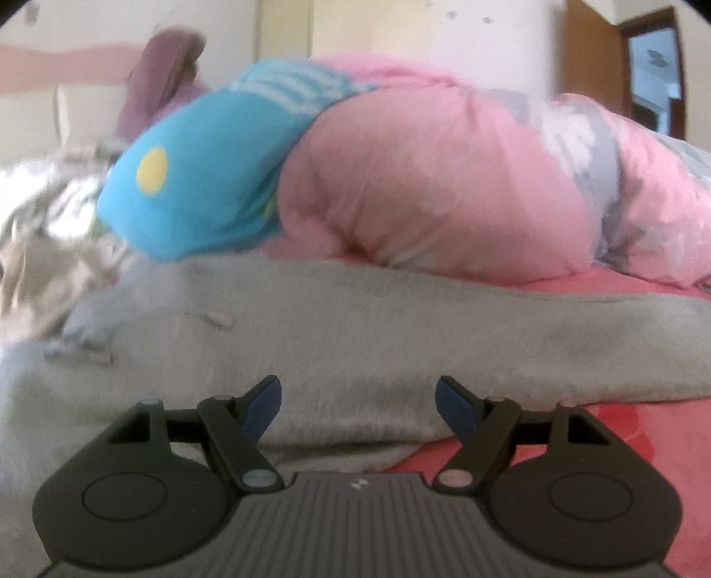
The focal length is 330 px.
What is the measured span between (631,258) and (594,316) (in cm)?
22.2

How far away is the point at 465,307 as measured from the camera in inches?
11.35

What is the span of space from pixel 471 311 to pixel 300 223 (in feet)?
0.722

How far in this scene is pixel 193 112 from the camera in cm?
31.4

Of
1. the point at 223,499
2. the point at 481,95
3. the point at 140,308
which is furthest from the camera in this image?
the point at 481,95

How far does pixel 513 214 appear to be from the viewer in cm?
31.1

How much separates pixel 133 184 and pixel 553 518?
46.0 centimetres

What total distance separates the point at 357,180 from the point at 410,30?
1.929 metres

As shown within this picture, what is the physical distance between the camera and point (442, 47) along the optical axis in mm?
1705

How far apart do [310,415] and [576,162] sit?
398mm

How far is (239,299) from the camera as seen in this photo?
275 mm

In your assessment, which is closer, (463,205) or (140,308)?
(140,308)

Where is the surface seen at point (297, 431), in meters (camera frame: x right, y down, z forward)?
(-0.031, 0.066, 0.161)

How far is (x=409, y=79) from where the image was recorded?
1.095ft

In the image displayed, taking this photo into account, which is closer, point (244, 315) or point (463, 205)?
point (244, 315)

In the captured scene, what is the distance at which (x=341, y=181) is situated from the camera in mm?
318

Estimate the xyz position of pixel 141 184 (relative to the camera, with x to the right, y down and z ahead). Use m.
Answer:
(-0.261, -0.143, 0.320)

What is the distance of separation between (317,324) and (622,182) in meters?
0.440

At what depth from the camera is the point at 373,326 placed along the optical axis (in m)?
0.257

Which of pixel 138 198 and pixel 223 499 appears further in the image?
pixel 138 198

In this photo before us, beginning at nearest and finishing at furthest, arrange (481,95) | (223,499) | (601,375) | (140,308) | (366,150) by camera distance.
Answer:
1. (223,499)
2. (601,375)
3. (140,308)
4. (366,150)
5. (481,95)

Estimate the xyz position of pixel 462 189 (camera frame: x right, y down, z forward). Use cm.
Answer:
(10.3, -11.2, 30.3)

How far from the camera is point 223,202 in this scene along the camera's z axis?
1.081 ft
